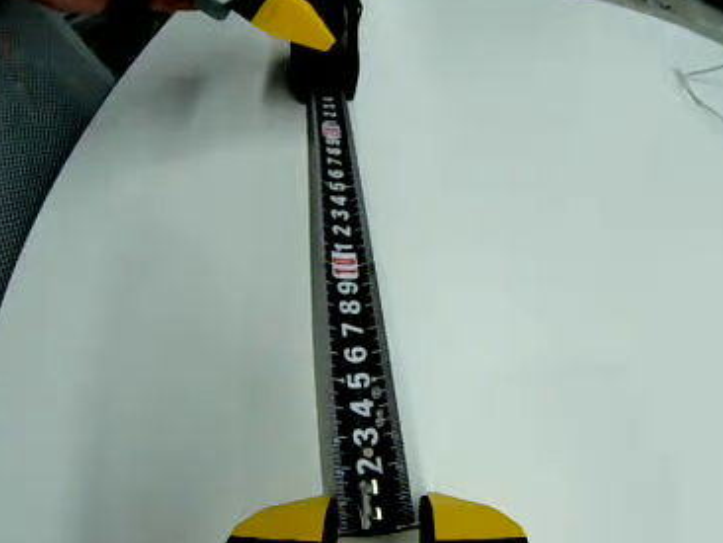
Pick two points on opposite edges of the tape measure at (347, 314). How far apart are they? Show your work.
Actual span ≈ 2.6 cm
Endpoints: (314, 320), (380, 309)
Span in pixels = √((380 − 314)² + (320 − 309)²) = 67 px
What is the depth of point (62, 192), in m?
0.209
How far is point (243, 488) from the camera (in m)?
0.129
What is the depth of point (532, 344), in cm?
16.3
